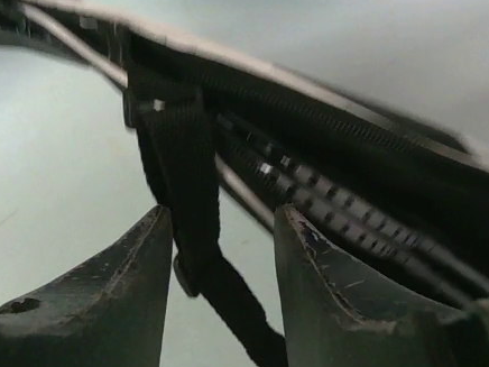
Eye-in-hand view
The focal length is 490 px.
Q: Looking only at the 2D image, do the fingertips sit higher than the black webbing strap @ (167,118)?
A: no
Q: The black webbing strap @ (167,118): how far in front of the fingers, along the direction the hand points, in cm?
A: 1.5
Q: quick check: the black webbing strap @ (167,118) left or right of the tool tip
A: left
